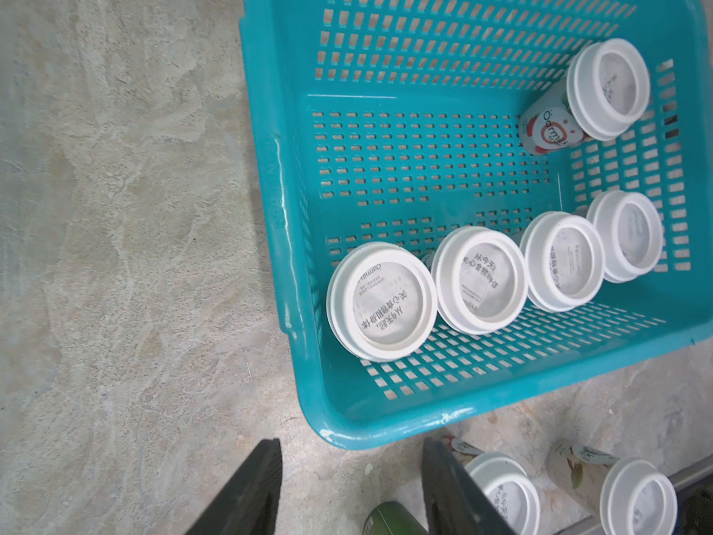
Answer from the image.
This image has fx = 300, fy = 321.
Prompt: is the teal basket at pixel (280, 195) more distant from the lens than the point at (151, 342)
Options: Yes | No
Response: No

Prompt: How far does the point at (550, 229) lie from the point of view of this shot?
Options: 2.6 inches | 4.7 inches | 16.0 inches | 8.7 inches
Response: 8.7 inches

Prompt: How far is the point at (372, 157) located from the teal basket at pixel (280, 195)?
Options: 4.2 inches | 11.5 inches | 8.2 inches | 5.8 inches
Response: 5.8 inches

Prompt: the point at (29, 41) further than 6 inches from cam
Options: Yes | No
Response: Yes

Prompt: I'm checking: the point at (14, 181) further than 3 inches from the camera?
Options: No | Yes
Response: Yes

Prompt: Estimate depth: the point at (18, 428).
Options: 12.3 inches | 4.3 inches | 20.9 inches | 7.3 inches
Response: 7.3 inches

